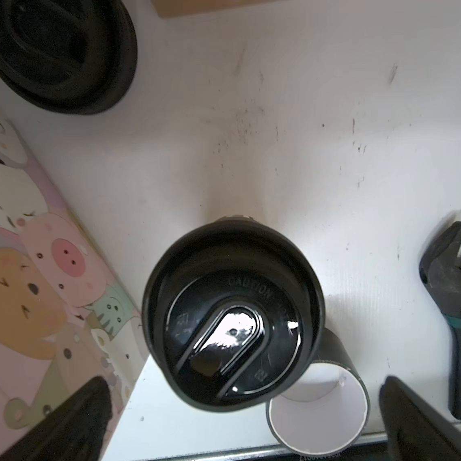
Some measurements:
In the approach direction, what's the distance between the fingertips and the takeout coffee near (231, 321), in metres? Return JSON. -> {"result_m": 0.027}
